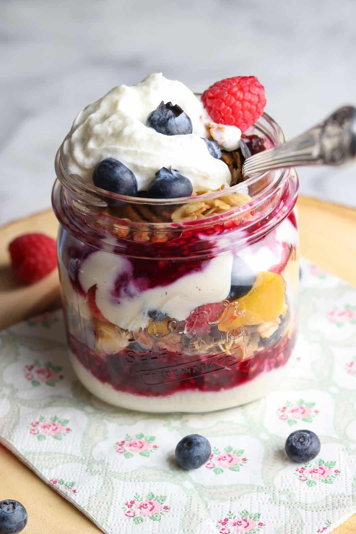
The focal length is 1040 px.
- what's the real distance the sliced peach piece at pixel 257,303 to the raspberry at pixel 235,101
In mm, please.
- ~76 millimetres
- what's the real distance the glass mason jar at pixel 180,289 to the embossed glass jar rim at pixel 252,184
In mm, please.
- ~46 millimetres
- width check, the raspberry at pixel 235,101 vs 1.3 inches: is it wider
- no
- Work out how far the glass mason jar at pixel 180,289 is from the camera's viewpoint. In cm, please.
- Maybe 37.3 centimetres.
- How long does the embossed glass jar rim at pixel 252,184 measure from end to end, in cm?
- Estimated 7.8 centimetres.
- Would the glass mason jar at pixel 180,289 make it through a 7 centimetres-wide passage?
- no
